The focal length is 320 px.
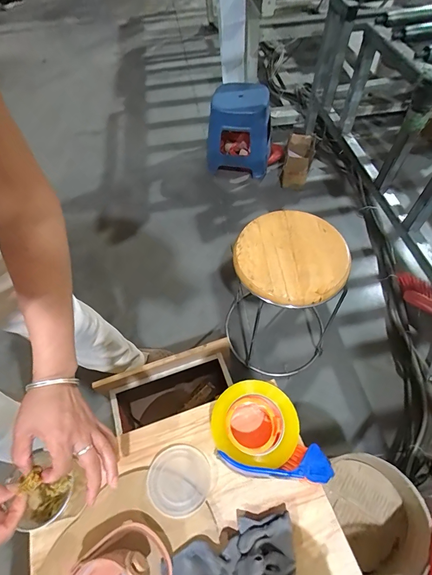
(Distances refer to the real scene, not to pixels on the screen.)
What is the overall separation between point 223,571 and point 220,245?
3.746ft

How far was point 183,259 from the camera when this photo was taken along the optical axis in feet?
4.477

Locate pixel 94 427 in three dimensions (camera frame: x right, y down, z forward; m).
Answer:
(-0.154, 0.178, 0.402)

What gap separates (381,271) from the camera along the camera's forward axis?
50.46 inches

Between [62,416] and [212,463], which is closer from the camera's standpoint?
[62,416]

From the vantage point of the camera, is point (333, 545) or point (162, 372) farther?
point (162, 372)

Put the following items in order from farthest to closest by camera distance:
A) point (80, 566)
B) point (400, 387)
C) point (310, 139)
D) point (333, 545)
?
1. point (310, 139)
2. point (400, 387)
3. point (333, 545)
4. point (80, 566)

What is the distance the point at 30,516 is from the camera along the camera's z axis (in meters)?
0.407

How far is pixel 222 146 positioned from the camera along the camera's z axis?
1560 millimetres

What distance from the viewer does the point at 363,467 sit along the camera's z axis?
2.221 feet

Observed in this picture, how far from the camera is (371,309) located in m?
1.200

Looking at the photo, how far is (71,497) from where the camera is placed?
0.394m

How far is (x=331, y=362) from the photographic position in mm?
1096

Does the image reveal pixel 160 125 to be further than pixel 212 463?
Yes

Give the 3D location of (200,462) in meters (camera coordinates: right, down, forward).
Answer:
(-0.022, 0.256, 0.463)

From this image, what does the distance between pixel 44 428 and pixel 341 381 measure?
3.123ft

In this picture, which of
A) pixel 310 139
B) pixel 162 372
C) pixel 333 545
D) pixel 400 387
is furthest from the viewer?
pixel 310 139

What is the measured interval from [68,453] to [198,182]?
149.6 cm

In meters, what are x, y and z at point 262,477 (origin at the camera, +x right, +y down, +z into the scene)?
(0.065, 0.266, 0.442)

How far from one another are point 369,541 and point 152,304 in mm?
942

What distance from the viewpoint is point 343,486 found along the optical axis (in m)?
0.671

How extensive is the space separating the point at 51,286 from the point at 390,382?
1088mm

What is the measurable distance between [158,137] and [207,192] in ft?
1.696
